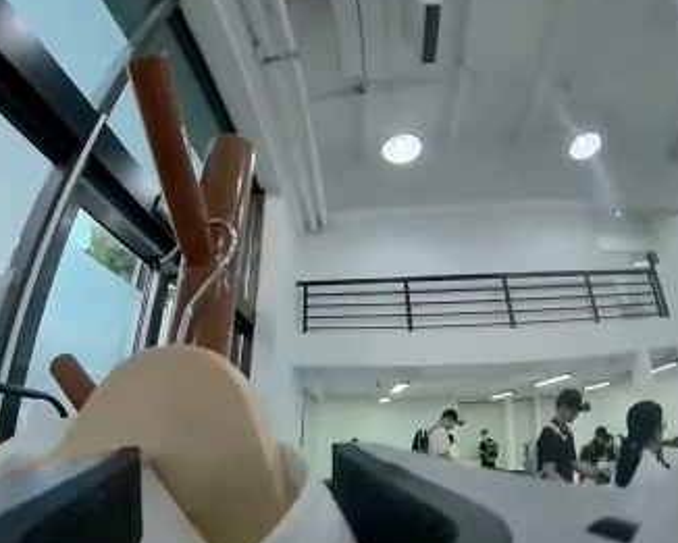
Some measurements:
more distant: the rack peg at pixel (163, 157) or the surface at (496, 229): surface at (496, 229)
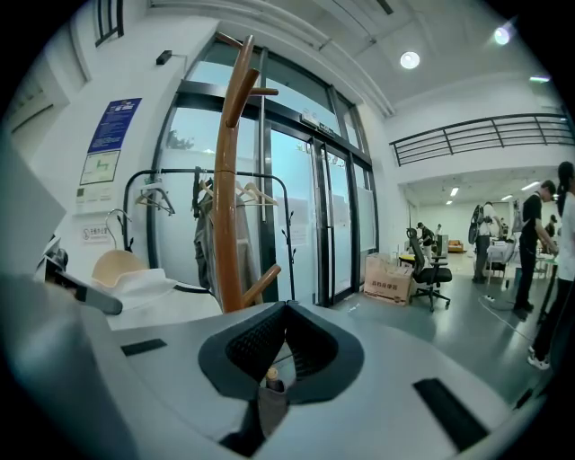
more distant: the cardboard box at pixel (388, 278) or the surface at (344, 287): surface at (344, 287)
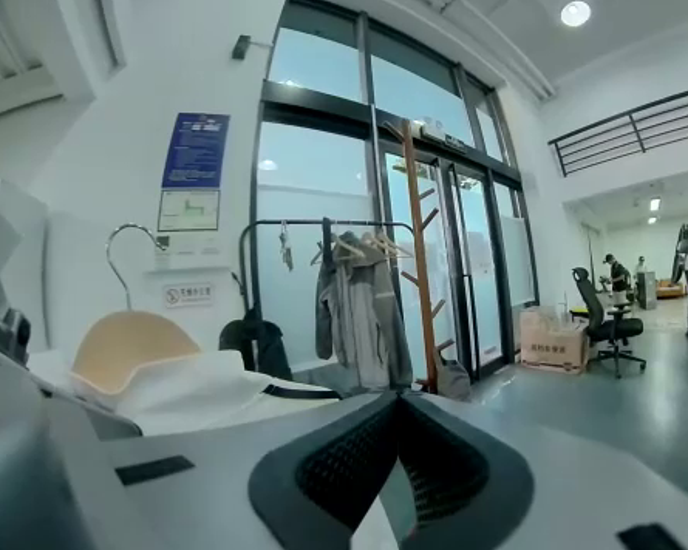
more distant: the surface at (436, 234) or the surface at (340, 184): surface at (436, 234)
